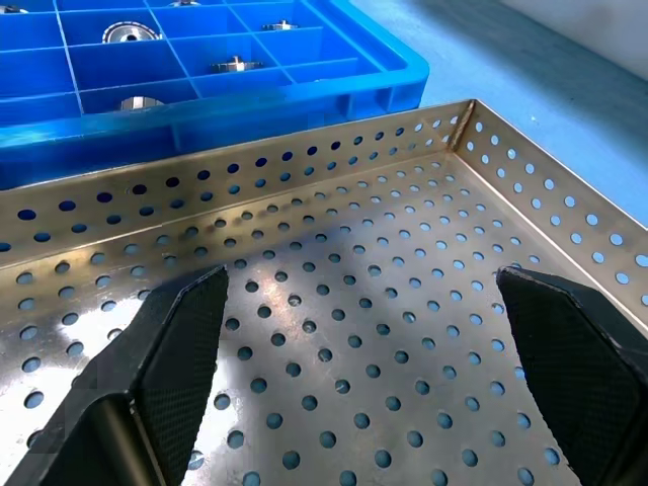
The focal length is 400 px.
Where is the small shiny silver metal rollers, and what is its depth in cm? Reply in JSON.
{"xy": [129, 32], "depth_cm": 26.0}
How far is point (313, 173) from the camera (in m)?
0.23
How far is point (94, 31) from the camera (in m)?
0.27
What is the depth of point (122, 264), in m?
0.18
